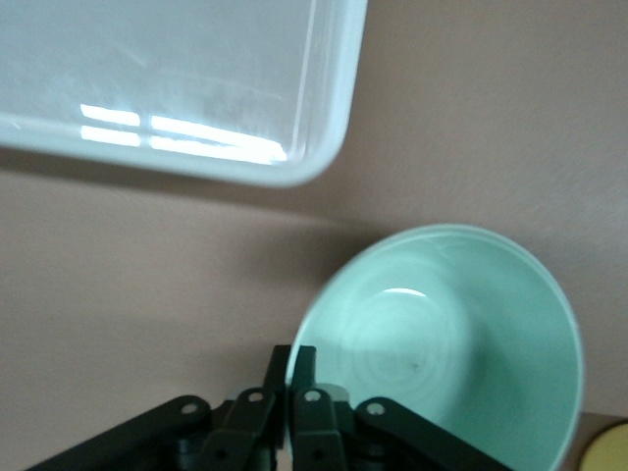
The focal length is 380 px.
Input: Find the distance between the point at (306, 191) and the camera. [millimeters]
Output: About 184 millimeters.
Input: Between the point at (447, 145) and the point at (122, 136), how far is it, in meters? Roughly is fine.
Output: Roughly 0.16 meters in a straight line.
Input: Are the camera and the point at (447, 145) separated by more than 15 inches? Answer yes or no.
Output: No
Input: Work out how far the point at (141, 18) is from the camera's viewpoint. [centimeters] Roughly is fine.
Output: About 18 centimeters from the camera.
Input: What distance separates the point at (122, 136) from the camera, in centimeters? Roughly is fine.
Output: Estimated at 18 centimeters.
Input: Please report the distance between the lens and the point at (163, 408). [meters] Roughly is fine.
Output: Roughly 0.11 meters from the viewpoint.
